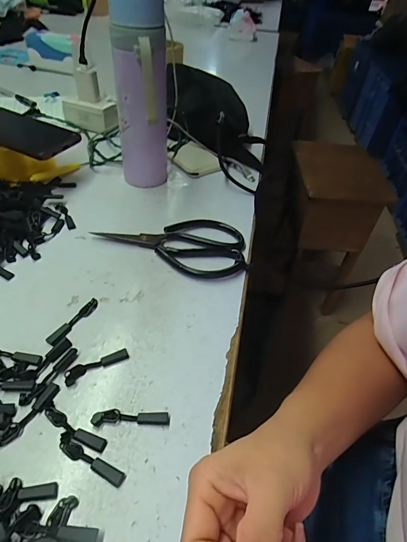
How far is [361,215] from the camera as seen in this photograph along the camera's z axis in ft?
3.36

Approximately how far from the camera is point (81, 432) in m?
0.26

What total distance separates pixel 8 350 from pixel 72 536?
0.16 meters

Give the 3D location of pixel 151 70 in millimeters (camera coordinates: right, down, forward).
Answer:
(-56, -214, 366)

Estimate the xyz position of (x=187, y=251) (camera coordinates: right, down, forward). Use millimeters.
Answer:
(-19, -22, 403)

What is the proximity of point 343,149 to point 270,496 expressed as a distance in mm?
1235

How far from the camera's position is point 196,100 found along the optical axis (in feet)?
1.84

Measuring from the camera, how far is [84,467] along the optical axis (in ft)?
0.80

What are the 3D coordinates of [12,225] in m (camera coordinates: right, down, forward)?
(-0.218, -0.052, 0.392)

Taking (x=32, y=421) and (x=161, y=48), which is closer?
(x=32, y=421)

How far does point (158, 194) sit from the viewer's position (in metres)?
0.49

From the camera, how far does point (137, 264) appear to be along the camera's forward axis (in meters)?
0.39

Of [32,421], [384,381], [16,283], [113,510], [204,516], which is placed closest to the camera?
[204,516]

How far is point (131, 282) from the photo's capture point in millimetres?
369

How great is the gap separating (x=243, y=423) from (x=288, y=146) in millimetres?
786

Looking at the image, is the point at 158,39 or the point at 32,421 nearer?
the point at 32,421

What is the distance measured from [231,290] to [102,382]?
16.2 cm

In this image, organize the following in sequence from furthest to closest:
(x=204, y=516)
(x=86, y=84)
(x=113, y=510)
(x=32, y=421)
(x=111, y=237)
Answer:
1. (x=86, y=84)
2. (x=111, y=237)
3. (x=32, y=421)
4. (x=113, y=510)
5. (x=204, y=516)

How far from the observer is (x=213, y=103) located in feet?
1.80

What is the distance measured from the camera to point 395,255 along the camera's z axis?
1743mm

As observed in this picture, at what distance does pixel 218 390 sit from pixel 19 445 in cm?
15.4

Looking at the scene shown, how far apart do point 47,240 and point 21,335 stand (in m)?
0.14
